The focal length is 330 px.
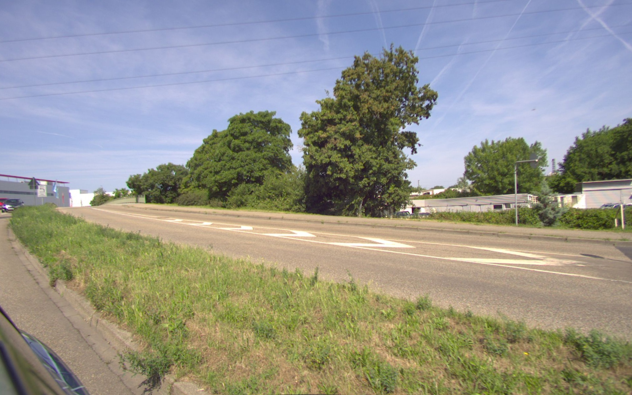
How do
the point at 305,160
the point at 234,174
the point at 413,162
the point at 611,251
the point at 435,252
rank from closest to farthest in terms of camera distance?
the point at 435,252 → the point at 611,251 → the point at 413,162 → the point at 305,160 → the point at 234,174

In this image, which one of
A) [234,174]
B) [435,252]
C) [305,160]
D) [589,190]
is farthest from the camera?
[589,190]

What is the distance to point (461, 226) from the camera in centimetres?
1413

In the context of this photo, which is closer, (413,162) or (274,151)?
(413,162)

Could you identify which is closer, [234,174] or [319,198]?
[319,198]

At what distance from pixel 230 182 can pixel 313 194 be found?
495 inches

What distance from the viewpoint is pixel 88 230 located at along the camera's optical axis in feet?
34.8

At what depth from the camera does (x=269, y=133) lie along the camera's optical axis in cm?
3472

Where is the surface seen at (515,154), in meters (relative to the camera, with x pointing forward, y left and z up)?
(45.37, -28.32, 5.61)

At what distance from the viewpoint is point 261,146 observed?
35560 millimetres

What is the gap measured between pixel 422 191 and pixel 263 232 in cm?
1344

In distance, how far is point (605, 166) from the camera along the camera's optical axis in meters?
61.9

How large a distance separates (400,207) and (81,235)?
55.4 feet

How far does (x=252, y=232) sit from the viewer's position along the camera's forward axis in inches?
482

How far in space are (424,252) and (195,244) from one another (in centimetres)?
605

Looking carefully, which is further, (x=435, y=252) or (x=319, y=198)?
(x=319, y=198)

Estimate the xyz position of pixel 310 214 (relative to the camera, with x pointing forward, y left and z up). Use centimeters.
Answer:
(2157, 6, -114)

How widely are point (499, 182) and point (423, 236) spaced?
39.9 meters

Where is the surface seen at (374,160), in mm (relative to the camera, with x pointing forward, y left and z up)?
(19371, -3716, 2082)

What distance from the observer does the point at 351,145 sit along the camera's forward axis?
23.6 metres

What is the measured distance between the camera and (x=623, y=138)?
58.9 m

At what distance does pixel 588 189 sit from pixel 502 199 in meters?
13.7

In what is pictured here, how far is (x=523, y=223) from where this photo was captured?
1439cm
